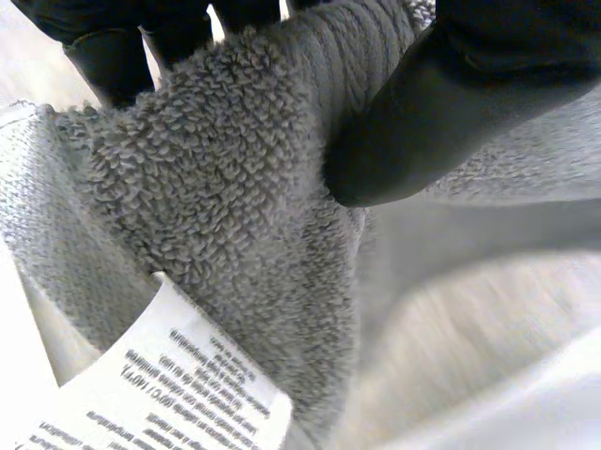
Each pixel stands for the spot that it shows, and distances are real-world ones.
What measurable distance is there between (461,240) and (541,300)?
175 mm

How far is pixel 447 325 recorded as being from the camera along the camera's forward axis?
0.601m

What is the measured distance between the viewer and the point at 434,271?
60.9cm

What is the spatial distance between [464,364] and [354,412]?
0.196m

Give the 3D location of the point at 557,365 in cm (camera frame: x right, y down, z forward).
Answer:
(40.6, 21.8, 57.9)

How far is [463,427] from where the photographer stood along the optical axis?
53.2 centimetres

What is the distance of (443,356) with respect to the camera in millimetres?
594

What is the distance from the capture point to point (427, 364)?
1.934 ft

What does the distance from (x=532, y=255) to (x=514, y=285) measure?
65mm

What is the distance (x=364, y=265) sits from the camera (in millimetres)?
595

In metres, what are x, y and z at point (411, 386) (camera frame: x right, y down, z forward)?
(0.175, 0.252, 0.582)

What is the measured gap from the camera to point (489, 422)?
1.704ft

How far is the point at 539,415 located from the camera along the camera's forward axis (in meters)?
0.495

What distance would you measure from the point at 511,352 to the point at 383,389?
0.746 ft

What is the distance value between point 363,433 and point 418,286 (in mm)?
244

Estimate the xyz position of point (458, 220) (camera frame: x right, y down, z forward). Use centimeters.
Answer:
(26.7, -1.2, 62.4)

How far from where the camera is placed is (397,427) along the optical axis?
0.571m
